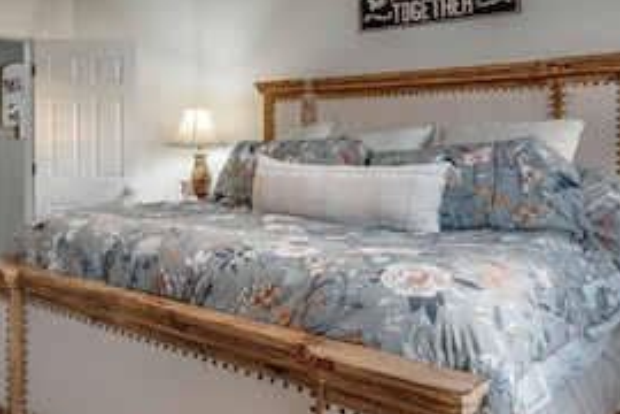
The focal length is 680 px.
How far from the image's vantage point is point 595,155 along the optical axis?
140 inches

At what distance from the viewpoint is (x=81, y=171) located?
14.8 ft

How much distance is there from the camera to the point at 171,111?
16.3ft

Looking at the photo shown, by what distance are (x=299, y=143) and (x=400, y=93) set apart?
0.81 m

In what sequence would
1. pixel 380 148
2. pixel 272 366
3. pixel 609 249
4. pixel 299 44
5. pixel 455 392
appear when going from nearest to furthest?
pixel 455 392 → pixel 272 366 → pixel 609 249 → pixel 380 148 → pixel 299 44

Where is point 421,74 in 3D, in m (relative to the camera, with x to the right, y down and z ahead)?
(0.58, -0.74, 3.98)

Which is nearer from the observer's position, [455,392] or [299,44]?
[455,392]

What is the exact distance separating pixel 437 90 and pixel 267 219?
1597 millimetres

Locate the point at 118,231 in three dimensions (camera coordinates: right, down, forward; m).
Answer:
(-0.67, 0.09, 2.32)

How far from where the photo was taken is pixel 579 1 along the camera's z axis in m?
3.66

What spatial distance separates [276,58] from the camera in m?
4.65

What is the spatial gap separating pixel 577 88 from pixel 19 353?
9.24 ft

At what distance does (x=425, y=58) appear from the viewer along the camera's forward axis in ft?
13.4

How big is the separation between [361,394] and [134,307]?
793 millimetres

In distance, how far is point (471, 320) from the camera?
166cm

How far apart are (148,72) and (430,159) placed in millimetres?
2505

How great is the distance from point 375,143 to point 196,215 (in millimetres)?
1153

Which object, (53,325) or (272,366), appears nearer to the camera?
(272,366)

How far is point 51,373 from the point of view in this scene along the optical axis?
2.39 m

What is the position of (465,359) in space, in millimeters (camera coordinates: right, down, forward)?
(312, 322, 1625)

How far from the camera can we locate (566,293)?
88.3 inches

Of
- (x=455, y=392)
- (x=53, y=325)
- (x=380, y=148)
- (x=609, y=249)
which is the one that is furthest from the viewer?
(x=380, y=148)

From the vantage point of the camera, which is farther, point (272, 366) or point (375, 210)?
point (375, 210)
